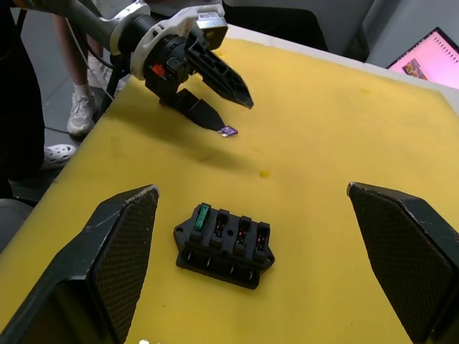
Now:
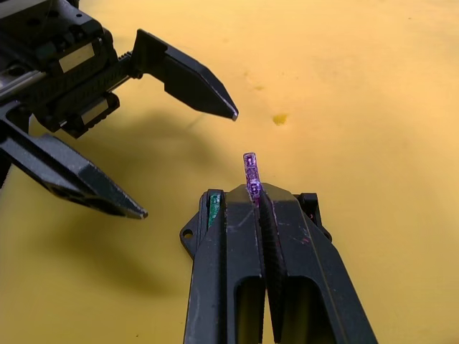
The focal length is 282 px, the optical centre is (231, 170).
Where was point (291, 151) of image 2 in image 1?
[265, 197]
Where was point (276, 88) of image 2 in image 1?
[268, 152]
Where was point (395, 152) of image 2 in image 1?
[338, 218]
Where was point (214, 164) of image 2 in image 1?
[209, 191]
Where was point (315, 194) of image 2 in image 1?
[268, 224]
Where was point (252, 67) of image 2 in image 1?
[255, 133]
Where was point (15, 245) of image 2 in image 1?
[64, 206]
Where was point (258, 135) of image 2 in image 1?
[245, 180]
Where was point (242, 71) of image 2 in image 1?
[247, 134]
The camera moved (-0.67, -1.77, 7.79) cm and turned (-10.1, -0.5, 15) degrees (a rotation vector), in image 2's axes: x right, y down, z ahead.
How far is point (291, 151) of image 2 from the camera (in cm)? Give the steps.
Same point in image 1: (265, 197)
Lens distortion: small
With the camera's turn undone = (265, 197) rotated by (10.1, 0.5, -15) degrees = (267, 138)
Disparity in x = 267 − 291 = -24 px
Pixels from centre = 267 − 231 = 36 px
Depth = (focal length × move right − pixels from centre × move ahead) ÷ disparity = (282 × (-0.67) − 36 × 7.79) ÷ (-24) = (-188.94 − 280.44) ÷ (-24) = -469.38 ÷ (-24) = 19.6 cm
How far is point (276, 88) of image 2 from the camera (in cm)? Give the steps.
Same point in image 1: (268, 152)
Lens distortion: small
With the camera's turn undone = (268, 152) rotated by (10.1, 0.5, -15) degrees = (259, 92)
Disparity in x = 259 − 276 = -17 px
Pixels from centre = 259 − 231 = 28 px
Depth = (focal length × move right − pixels from centre × move ahead) ÷ disparity = (282 × (-0.67) − 28 × 7.79) ÷ (-17) = (-188.94 − 218.12) ÷ (-17) = -407.06 ÷ (-17) = 23.9 cm
